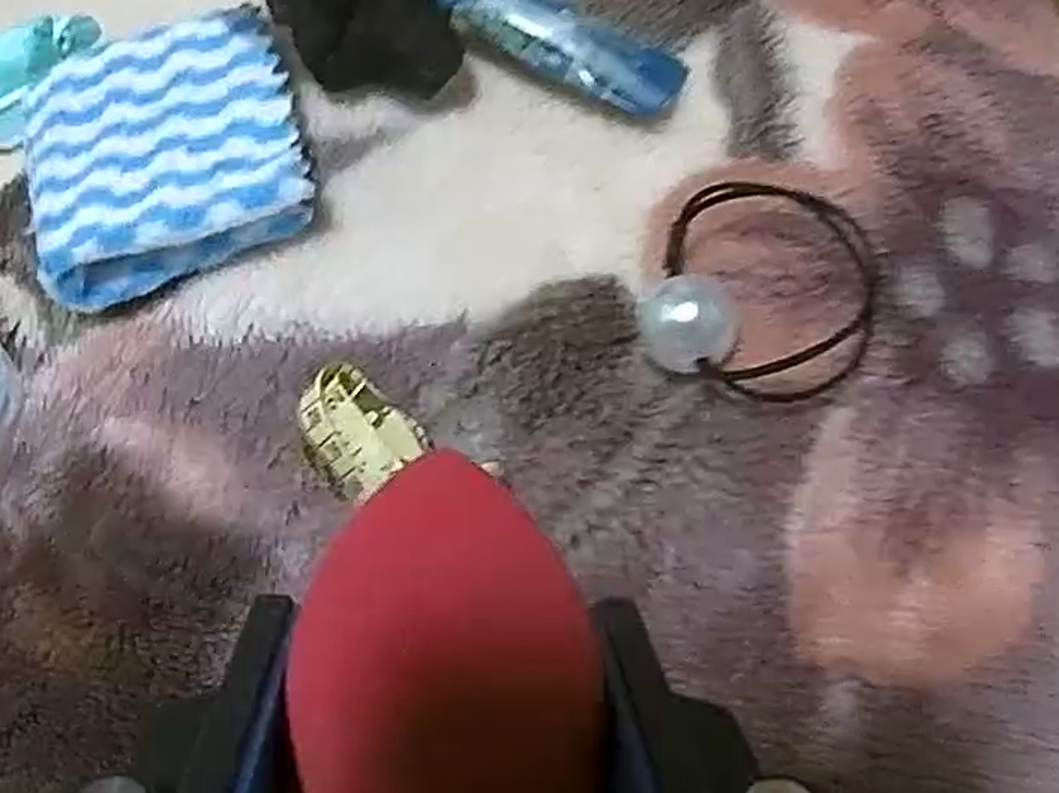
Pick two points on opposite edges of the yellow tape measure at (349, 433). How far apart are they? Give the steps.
Physical size ≈ 2.5 cm
Opposite edges: (315, 468), (386, 397)
Size in the image = √((386 - 315)² + (468 - 397)²) = 100 px
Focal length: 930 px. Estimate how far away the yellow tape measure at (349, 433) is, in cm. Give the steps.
Depth = focal length · physical size / size in the image = 930 · 2.5 / 100 = 23.2 cm
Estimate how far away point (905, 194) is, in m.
0.220
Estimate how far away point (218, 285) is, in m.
0.269
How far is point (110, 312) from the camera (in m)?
0.275
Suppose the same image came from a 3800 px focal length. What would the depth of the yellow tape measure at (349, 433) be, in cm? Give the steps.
Depth = focal length · physical size / size in the image = 3800 · 2.5 / 100 = 95.0 cm
